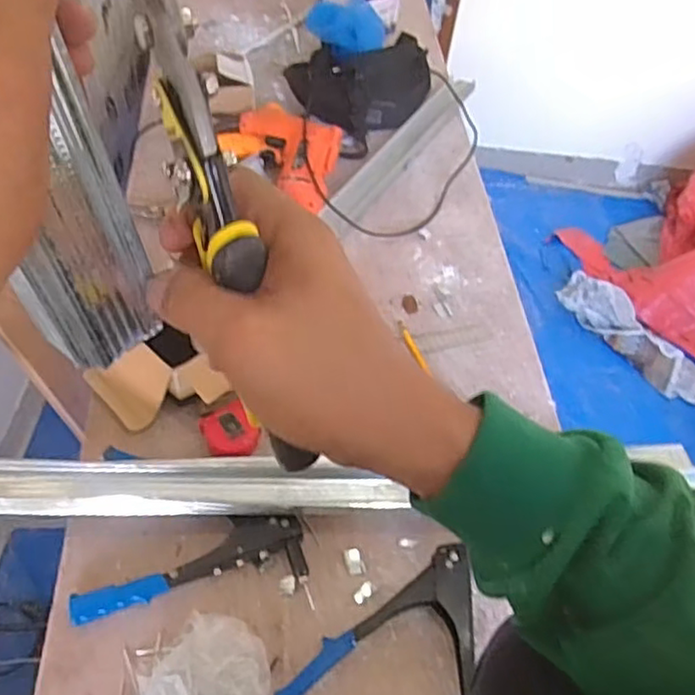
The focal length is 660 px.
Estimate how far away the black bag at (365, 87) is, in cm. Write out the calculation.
Opposite edges: (316, 119), (415, 38)
Physical size ≈ 23.5 cm
Apparent size = √((415 - 316)² + (119 - 38)²) = 128 px
Distance = focal length × physical size / apparent size = 660 × 23.5 / 128 = 121.2 cm
